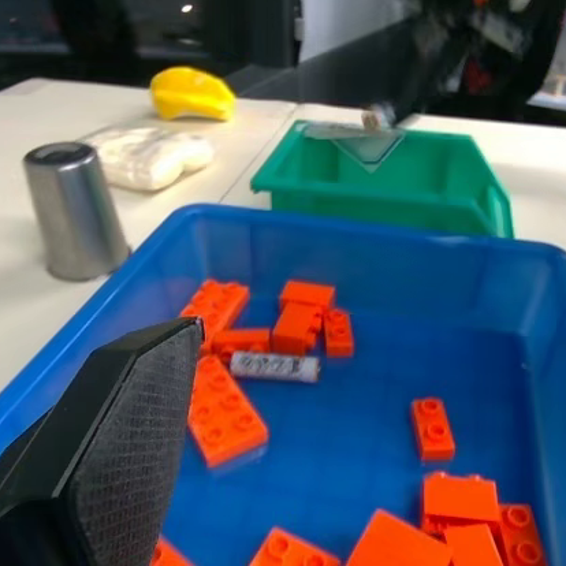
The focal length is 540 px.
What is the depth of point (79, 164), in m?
0.34
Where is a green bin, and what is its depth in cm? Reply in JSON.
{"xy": [436, 182], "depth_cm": 43.9}
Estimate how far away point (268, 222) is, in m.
0.33
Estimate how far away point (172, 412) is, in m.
0.08
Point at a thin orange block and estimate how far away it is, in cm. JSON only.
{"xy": [226, 428], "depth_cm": 25.1}
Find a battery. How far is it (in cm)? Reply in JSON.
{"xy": [248, 364], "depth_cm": 28.3}
